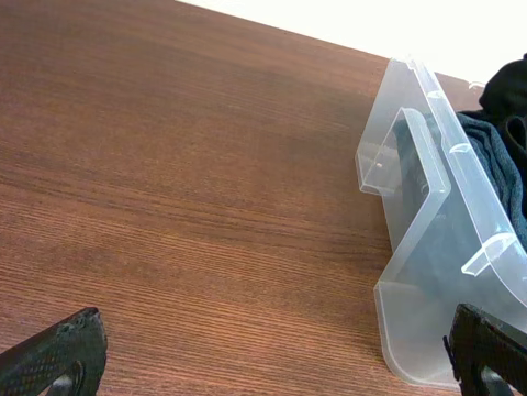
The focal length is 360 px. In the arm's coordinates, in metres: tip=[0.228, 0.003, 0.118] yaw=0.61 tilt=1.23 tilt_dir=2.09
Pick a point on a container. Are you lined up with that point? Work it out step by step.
Container: at (459, 262)
Where the gripper would land if lowered vertically: below the image
Offset right in the image ≈ 0.102 m
Offset up in the image ≈ 0.058 m
Image right, in the arm's axes = (cos(yaw), sin(yaw)) = (cos(0.61), sin(0.61)) = (0.820, 0.573)
Image up, in the arm's axes = (-sin(yaw), cos(yaw)) = (-0.573, 0.820)
Move = offset right × image right + offset up × image up = 0.102 × (0.820, 0.573) + 0.058 × (-0.573, 0.820) = (0.050, 0.106) m
Goal = tip + move = (0.228, 0.003) + (0.050, 0.106) = (0.278, 0.109) m
Length of the move = √(0.050² + 0.106²) = 0.117 m
Lined up (within 0.02 m)? 0.117 ≥ 0.02, so no
